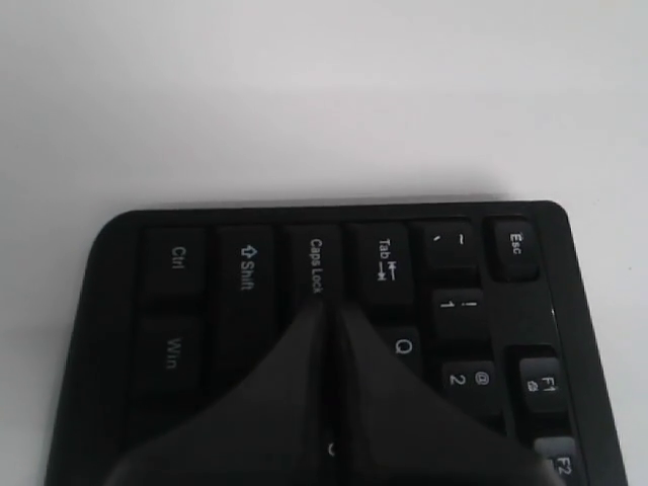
Prompt: distance from the point at (626, 304) to the point at (433, 396) in cm? Format: JSON
Response: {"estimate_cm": 12.3}

Prompt: Find the distance between the point at (155, 422) and the camera. (Unit: cm) Format: JSON
Response: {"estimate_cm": 12.2}

Prompt: Compute the norm of the vector from the point at (155, 422) to the point at (238, 279). (Unit: cm) Format: JSON
Response: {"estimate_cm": 4.0}

Prompt: Measured from the camera, is the point at (311, 371) farther than the point at (238, 279)? Format: JSON
Response: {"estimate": false}

Prompt: What's the 3D distance the point at (488, 176) to the point at (497, 224) in cm? Format: JSON
Response: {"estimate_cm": 3.6}

Prompt: Checking: how far is the point at (433, 396) from my camera right now in cm? Format: JSON
Response: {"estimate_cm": 7.4}

